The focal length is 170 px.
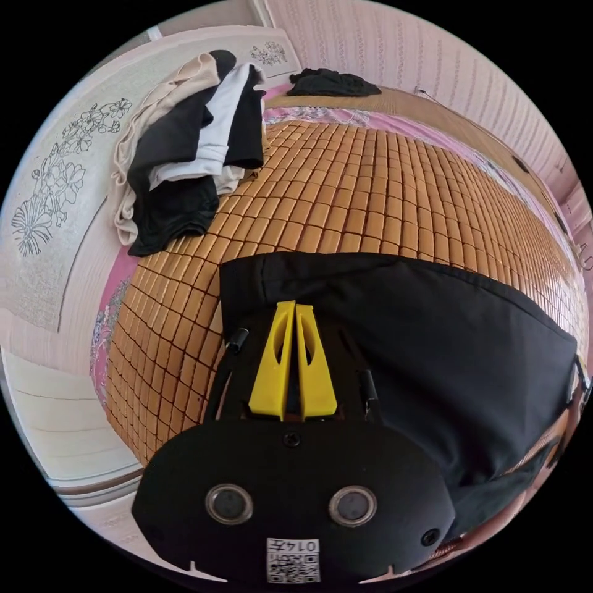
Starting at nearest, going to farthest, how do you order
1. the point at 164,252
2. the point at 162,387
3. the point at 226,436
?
the point at 226,436 → the point at 162,387 → the point at 164,252

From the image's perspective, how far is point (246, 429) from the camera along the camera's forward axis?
0.156 feet

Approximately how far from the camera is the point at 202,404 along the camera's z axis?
183mm

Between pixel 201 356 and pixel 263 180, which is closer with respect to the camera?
pixel 201 356

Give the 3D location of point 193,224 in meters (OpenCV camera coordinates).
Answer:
(-0.159, -0.119, 0.221)

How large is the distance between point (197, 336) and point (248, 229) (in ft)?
0.551

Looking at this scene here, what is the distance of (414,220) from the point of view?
0.202 metres

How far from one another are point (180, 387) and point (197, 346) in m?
0.070

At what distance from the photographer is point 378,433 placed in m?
0.045

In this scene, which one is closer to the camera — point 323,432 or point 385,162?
point 323,432

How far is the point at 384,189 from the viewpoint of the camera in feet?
0.732

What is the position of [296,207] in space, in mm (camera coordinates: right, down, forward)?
(-2, -141, 235)

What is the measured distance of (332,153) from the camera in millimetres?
268

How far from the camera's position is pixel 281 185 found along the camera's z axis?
0.833 feet

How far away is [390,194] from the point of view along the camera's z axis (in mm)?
219

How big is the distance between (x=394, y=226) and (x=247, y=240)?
207mm

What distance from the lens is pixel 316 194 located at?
238 millimetres

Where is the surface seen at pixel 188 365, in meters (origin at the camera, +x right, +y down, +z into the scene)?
(-0.148, 0.086, 0.199)

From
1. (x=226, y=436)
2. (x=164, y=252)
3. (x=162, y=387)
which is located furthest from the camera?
(x=164, y=252)

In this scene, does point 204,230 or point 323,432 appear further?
point 204,230

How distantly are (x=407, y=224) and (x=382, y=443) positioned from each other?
25.7 centimetres

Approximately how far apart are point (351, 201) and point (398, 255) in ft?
0.355

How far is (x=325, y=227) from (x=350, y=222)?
0.035m
